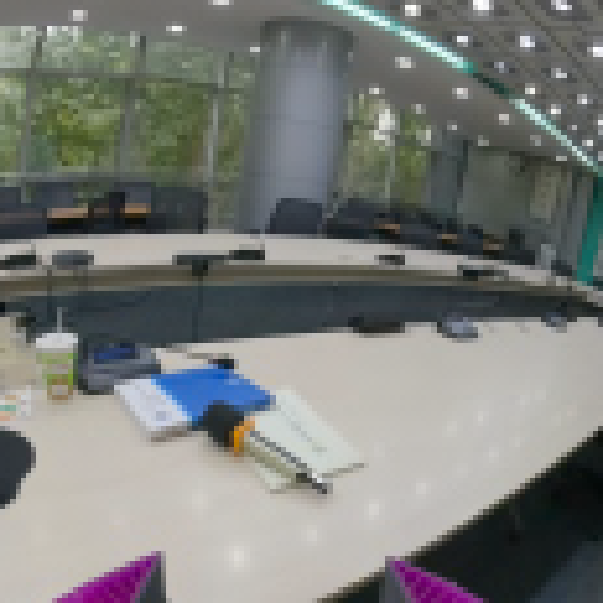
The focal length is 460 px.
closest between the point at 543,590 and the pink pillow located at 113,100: not found
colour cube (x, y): not in frame
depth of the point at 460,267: 11ft
